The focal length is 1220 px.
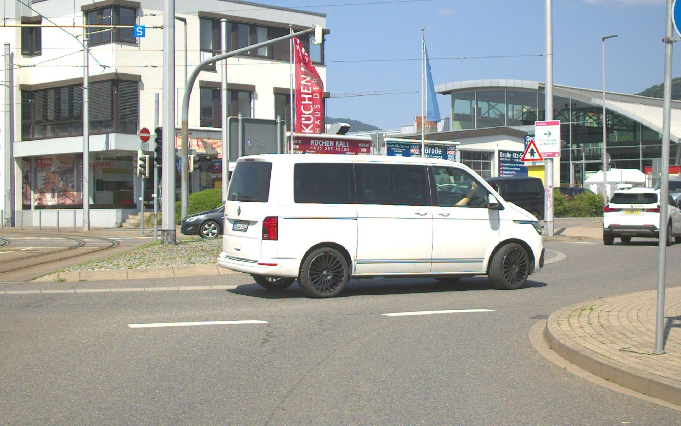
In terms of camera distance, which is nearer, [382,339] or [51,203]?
[382,339]

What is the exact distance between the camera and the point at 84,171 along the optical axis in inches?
2368

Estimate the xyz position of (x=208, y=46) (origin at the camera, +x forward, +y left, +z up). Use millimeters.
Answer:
(60719, 6477, 8053)

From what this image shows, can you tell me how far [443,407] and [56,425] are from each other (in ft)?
8.61

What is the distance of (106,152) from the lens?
56.6 m

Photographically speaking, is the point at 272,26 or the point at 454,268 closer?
the point at 454,268

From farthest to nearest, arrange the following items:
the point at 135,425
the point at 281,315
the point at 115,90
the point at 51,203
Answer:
the point at 51,203, the point at 115,90, the point at 281,315, the point at 135,425

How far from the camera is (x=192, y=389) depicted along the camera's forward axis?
30.5 feet

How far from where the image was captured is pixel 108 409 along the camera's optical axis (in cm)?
841

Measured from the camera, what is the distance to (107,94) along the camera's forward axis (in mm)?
58107

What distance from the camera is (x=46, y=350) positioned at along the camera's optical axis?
11441mm

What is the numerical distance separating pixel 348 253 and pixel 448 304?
151 cm

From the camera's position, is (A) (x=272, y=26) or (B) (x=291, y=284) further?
(A) (x=272, y=26)

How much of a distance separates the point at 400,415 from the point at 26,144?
56327mm

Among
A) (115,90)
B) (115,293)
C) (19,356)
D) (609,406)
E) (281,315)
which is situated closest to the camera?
(609,406)

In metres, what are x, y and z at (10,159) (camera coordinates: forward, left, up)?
(62.91, 16.97, 2.50)

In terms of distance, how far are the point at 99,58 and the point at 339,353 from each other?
44.4 metres

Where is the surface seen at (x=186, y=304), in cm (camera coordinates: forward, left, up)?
(1623, 202, -127)

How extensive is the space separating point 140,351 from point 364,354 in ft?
6.93

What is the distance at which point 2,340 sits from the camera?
485 inches

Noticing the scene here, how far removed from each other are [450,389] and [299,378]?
134cm

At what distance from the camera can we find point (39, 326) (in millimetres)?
13375

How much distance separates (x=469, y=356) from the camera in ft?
36.4
